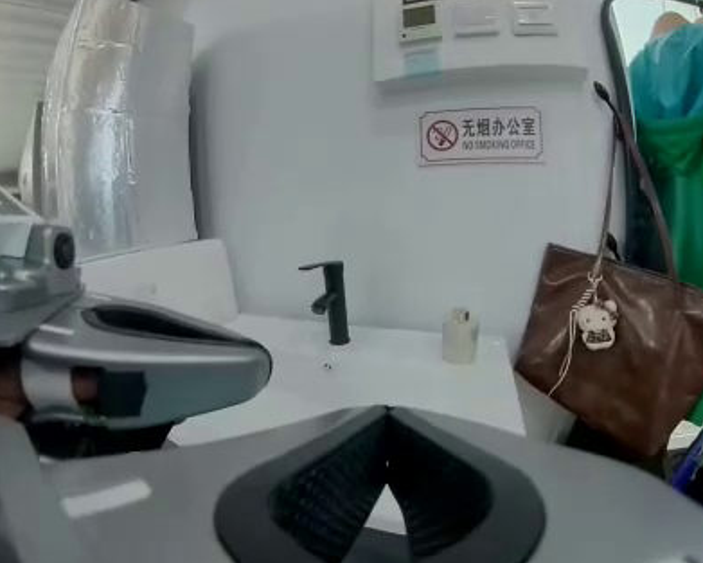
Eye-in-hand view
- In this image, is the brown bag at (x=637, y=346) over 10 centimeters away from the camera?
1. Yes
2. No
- 1. Yes
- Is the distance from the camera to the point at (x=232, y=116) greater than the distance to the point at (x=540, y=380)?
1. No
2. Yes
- 2. Yes
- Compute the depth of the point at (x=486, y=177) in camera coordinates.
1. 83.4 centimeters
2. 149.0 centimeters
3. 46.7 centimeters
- 3. 46.7 centimeters
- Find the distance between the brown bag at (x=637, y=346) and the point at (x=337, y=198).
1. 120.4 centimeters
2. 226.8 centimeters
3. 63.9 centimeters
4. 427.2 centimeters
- 3. 63.9 centimeters
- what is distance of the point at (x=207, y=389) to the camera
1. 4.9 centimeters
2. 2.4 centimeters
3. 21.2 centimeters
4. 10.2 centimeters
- 4. 10.2 centimeters
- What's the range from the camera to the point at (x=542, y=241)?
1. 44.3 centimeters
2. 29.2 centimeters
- 1. 44.3 centimeters
